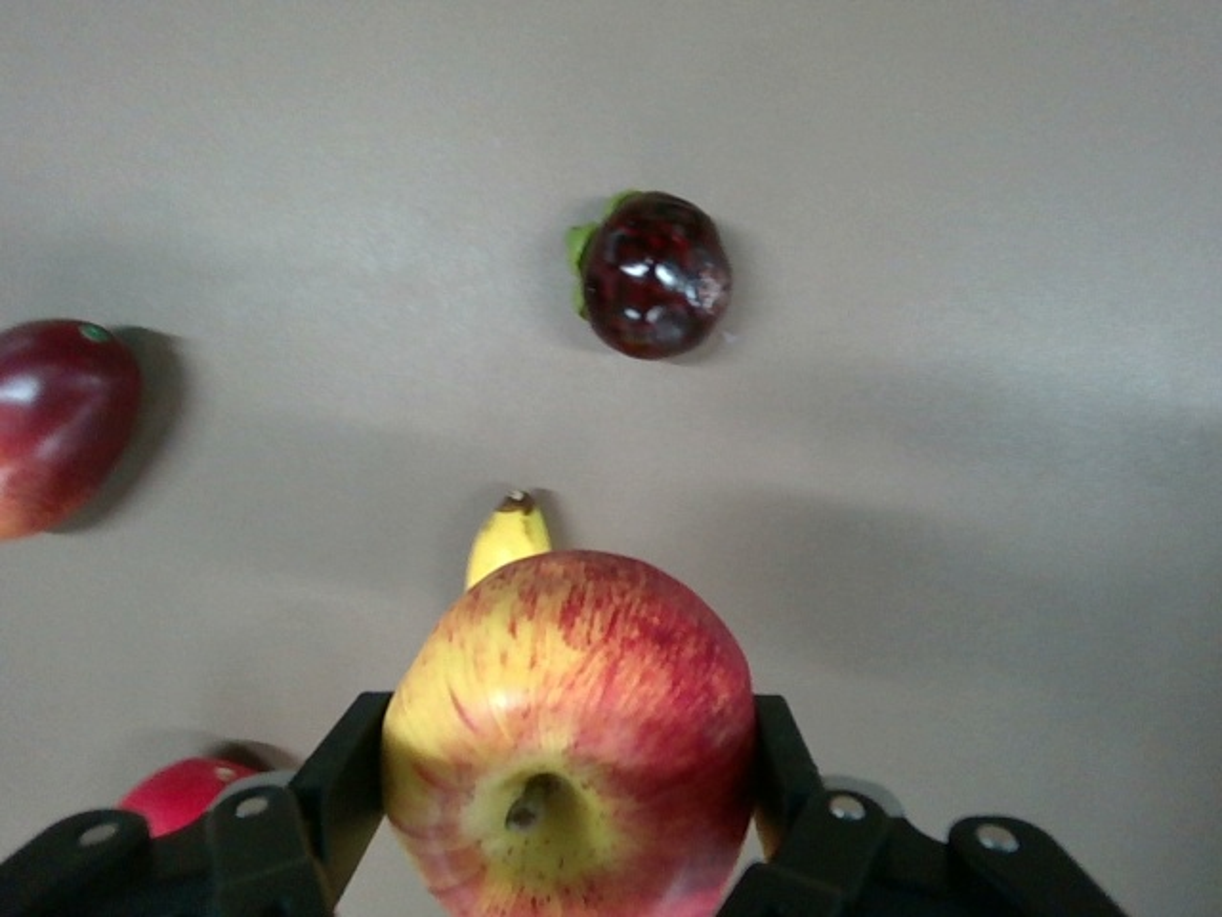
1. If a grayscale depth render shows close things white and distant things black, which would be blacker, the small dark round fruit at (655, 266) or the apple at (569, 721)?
the small dark round fruit
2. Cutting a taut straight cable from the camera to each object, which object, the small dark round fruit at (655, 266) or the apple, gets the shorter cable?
the apple
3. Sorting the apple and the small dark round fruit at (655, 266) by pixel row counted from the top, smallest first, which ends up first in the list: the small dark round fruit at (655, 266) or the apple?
the small dark round fruit
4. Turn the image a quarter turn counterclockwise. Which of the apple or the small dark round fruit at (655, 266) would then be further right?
the apple
